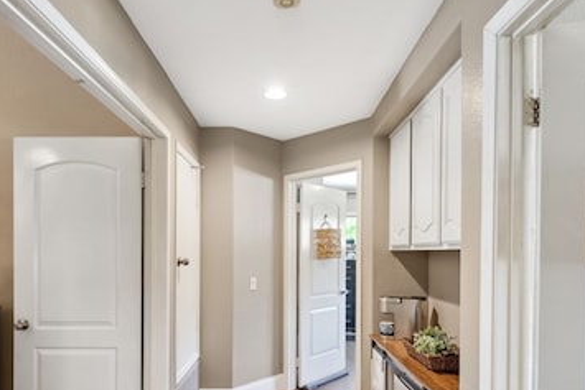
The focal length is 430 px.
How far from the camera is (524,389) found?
1309 mm

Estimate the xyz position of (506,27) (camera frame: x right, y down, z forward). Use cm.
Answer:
(66, -51, 145)

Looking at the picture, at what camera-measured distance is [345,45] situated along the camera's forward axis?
7.81ft

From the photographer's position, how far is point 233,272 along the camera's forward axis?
3590 mm

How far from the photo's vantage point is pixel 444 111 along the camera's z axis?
91.9 inches

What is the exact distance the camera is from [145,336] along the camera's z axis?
2435mm

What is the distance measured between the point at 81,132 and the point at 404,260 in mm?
2440

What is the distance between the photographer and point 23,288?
239 cm

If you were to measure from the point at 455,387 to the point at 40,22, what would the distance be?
2071 millimetres

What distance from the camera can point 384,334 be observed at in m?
2.98

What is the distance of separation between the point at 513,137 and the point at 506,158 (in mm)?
70

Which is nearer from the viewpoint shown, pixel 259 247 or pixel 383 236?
pixel 383 236

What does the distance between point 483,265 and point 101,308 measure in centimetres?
207

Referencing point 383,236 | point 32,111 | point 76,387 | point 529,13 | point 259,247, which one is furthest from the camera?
point 259,247

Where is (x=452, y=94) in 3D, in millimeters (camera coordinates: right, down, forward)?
(781, -476, 2233)

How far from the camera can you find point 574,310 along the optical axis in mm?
1256

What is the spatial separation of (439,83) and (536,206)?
118cm

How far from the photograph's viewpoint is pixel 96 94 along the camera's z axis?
190cm

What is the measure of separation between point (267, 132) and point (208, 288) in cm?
149

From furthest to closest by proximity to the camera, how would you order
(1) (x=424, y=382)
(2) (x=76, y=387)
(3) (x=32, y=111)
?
(3) (x=32, y=111) > (2) (x=76, y=387) > (1) (x=424, y=382)

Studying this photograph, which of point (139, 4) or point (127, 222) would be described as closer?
point (139, 4)

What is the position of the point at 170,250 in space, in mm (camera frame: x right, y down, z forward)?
(-790, 371, 2687)

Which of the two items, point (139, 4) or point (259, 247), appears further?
point (259, 247)
